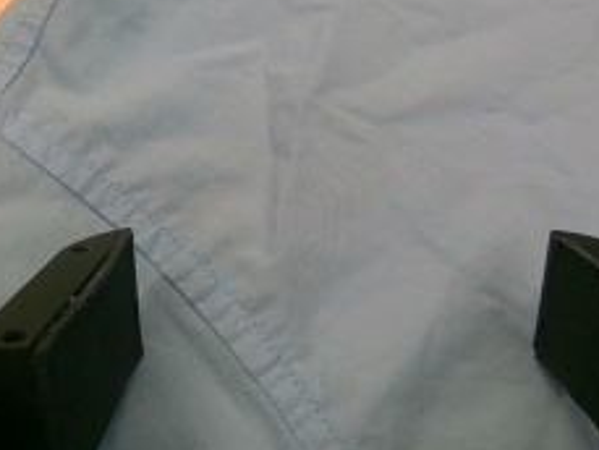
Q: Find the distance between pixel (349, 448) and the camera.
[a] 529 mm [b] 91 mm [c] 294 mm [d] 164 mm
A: b
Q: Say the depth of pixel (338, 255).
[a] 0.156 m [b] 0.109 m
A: b
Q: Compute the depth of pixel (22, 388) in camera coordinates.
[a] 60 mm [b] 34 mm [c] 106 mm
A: a
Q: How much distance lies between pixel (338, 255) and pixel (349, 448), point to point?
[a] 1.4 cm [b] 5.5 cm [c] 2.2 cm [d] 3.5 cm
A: d
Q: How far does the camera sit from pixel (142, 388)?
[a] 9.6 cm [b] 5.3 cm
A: a
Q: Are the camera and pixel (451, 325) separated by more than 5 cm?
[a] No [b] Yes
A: b
